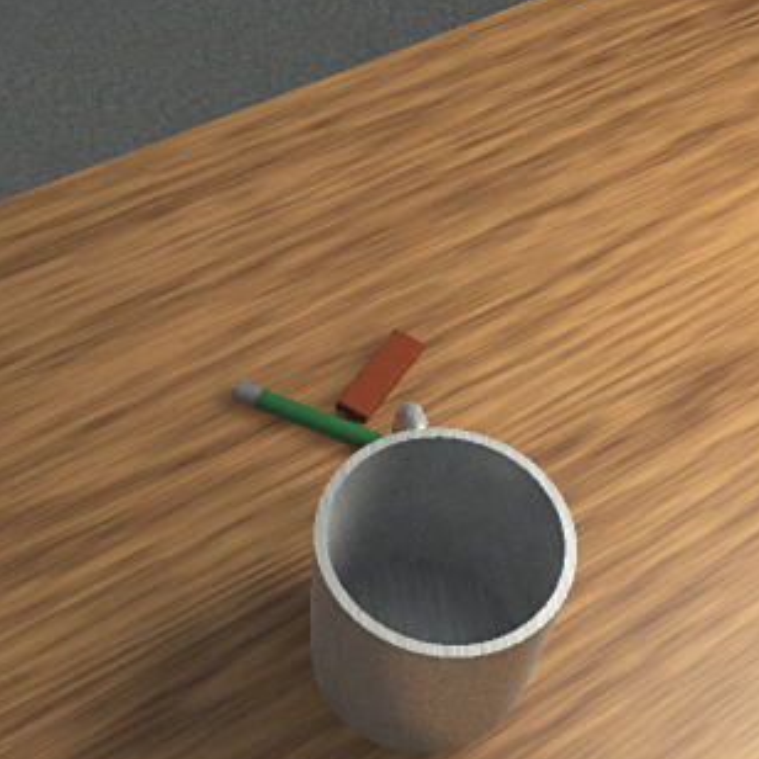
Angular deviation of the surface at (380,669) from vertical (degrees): 1 degree
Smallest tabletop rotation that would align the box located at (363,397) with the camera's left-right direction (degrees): 58 degrees
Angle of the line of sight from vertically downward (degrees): 38 degrees
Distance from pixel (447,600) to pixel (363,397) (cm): 11.1 cm
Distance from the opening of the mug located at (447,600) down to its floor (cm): 9.3 cm
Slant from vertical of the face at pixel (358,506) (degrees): 1 degree
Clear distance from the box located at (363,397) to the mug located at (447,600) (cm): 4.8 cm
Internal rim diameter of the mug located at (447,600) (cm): 8.9 cm
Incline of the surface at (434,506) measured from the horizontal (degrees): 89 degrees
